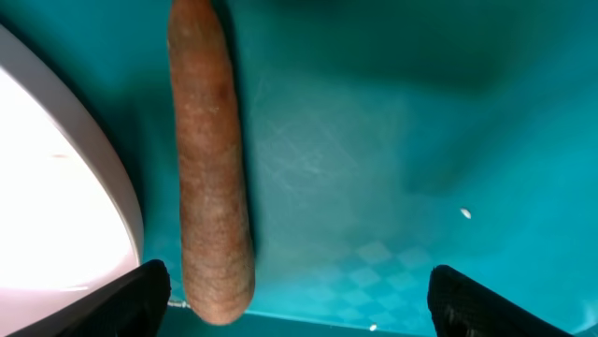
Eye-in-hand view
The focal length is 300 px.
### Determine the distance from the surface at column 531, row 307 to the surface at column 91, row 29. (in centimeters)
21.1 centimeters

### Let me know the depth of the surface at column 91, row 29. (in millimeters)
84 millimeters

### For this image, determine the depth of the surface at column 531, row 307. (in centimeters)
14.6 centimeters

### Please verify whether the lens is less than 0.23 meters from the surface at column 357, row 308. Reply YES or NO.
YES

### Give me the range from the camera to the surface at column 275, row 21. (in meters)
0.080 meters

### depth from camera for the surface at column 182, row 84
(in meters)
0.078 meters

